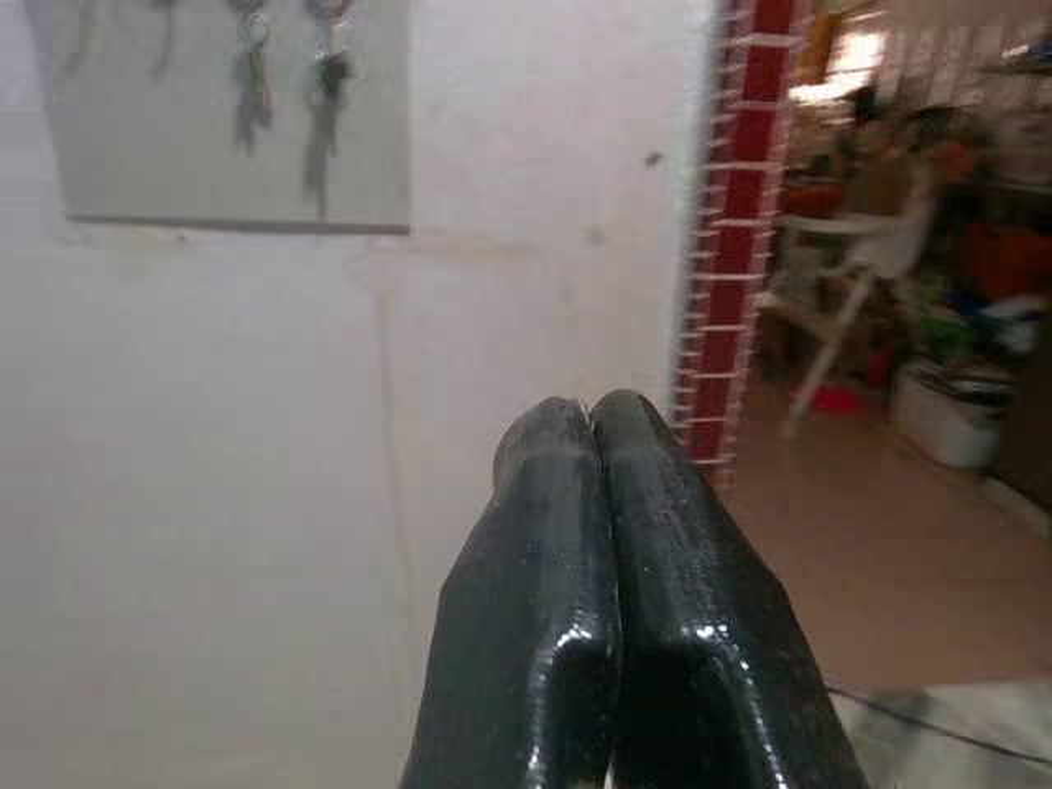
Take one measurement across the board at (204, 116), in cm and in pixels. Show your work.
Actual size ≈ 30.6 cm
Edges: (46, 116), (408, 116)
Size in the image = 408 - 46 = 362 px
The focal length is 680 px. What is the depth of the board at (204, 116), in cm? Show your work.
Depth = focal length * actual size / size in the image = 680 * 30.6 / 362 = 57.5 cm
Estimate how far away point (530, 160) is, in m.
0.67
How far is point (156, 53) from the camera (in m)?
0.58
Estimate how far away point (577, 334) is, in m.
0.74
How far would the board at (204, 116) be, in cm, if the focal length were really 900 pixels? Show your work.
Depth = focal length * actual size / size in the image = 900 * 30.6 / 362 = 76.1 cm
